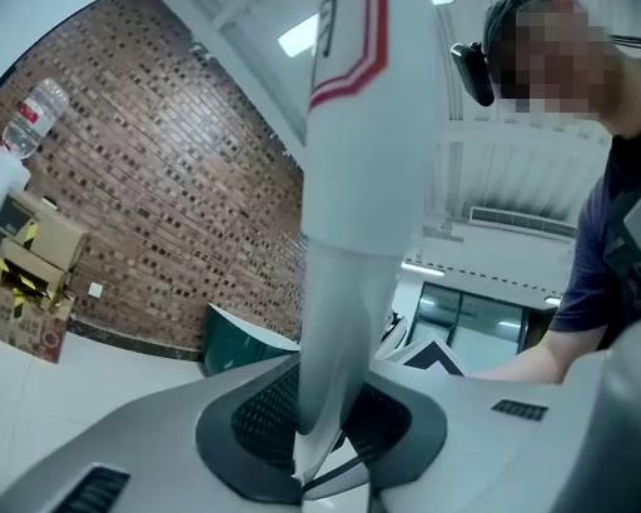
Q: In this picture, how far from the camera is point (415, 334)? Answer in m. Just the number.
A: 3.8
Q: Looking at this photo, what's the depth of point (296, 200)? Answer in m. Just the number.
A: 2.1
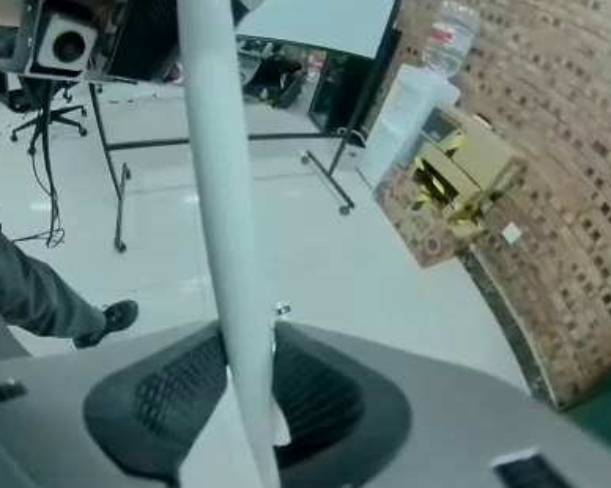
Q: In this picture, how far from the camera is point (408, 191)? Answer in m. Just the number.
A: 1.3
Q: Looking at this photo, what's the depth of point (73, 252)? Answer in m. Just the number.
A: 0.7
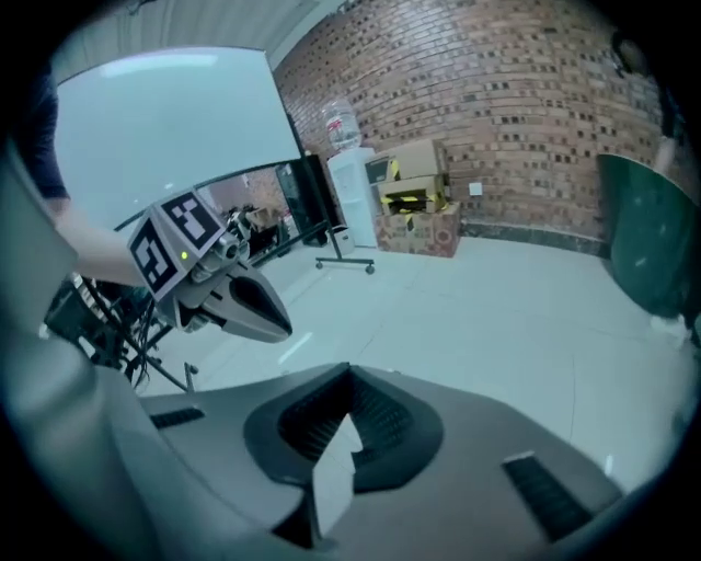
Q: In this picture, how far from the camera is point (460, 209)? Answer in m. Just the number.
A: 1.0
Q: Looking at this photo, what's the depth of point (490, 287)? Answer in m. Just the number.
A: 0.7
